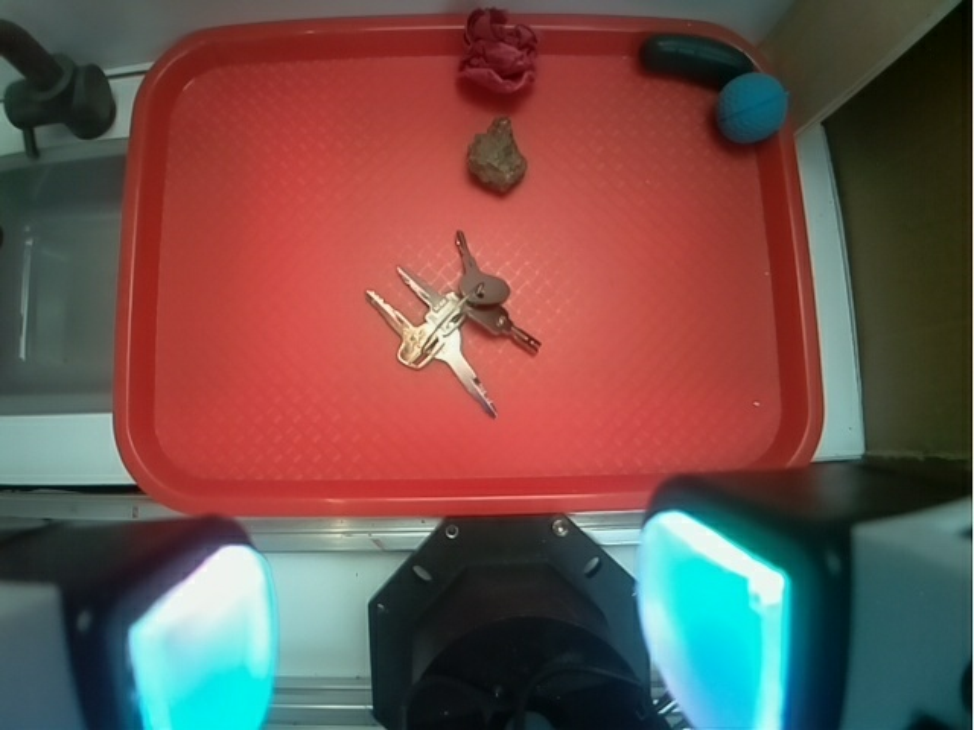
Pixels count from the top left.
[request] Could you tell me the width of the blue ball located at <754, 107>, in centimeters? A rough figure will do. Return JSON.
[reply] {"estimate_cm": 4}
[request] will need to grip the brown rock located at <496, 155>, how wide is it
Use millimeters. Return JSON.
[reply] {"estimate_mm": 30}
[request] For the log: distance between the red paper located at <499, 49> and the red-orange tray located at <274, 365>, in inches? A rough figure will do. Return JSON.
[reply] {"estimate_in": 9}
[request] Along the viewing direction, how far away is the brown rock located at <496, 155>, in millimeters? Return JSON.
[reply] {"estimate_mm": 283}
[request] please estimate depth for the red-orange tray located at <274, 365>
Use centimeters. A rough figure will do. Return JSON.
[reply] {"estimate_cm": 30}
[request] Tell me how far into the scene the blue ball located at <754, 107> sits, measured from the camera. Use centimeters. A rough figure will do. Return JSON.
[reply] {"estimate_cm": 28}
